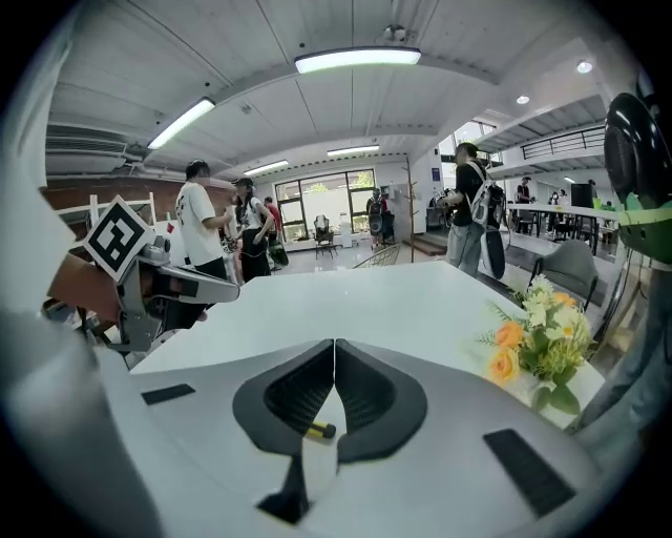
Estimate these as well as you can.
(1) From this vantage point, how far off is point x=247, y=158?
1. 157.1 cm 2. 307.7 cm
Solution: 2.
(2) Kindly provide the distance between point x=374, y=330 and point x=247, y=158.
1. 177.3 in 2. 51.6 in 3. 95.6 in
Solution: 1.
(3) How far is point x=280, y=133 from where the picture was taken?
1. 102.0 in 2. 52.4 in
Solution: 1.
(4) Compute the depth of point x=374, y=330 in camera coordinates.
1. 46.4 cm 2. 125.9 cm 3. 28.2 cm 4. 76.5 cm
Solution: 3.
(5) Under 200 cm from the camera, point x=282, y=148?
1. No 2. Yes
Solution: 1.
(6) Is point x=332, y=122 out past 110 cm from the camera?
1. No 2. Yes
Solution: 2.
